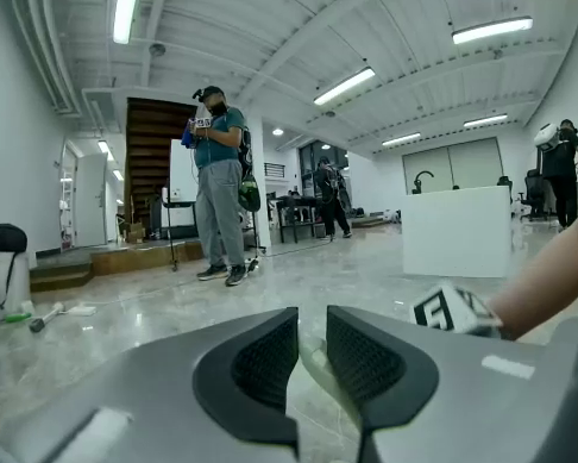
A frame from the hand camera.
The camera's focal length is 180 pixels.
Q: Along the viewing direction, how far away is the spot at [306, 193]?
A: 18.8 ft
Q: Do you see a person anywhere? Answer yes or no.
A: Yes
Q: how far away is the spot at [337, 245] from the camera in this shot
A: 8.7 ft
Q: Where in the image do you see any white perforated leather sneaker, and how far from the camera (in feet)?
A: No white perforated leather sneaker in view
